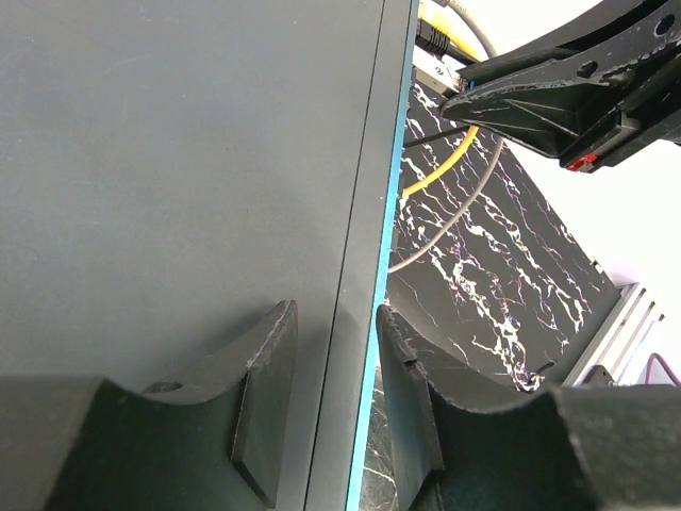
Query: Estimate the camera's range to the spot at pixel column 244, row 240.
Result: 15.9 cm.
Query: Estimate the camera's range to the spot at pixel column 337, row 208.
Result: 17.8 cm.
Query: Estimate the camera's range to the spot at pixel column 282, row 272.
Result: 16.1 cm.
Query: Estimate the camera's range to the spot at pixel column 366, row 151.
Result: 19.0 cm.
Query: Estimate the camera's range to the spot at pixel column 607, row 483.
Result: 3.0 cm.
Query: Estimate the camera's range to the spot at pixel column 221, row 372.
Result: 8.3 cm.
